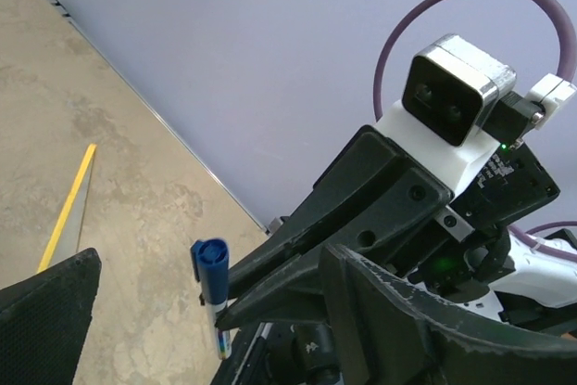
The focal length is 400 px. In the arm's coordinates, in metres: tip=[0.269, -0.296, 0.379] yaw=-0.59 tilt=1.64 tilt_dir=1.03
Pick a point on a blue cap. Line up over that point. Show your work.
Blue cap: at (207, 251)
Spot straight below the gripper: (216, 251)
Error right in the image ≈ -0.005 m
Error up in the image ≈ -0.005 m
Image right, in the arm's axes = (cos(yaw), sin(yaw)) = (cos(-0.59), sin(-0.59)) = (0.831, -0.556)
Image up, in the arm's axes = (-sin(yaw), cos(yaw)) = (0.556, 0.831)
Move = error right × image right + error up × image up = -0.005 × (0.831, -0.556) + (-0.005) × (0.556, 0.831) = (-0.007, -0.001) m
Target = tip + move = (0.269, -0.296) + (-0.007, -0.001) = (0.262, -0.297) m
Distance to move = √((-0.007)² + (-0.001)²) = 0.007 m
Already lined up (within 0.02 m)? 0.007 < 0.02, so yes
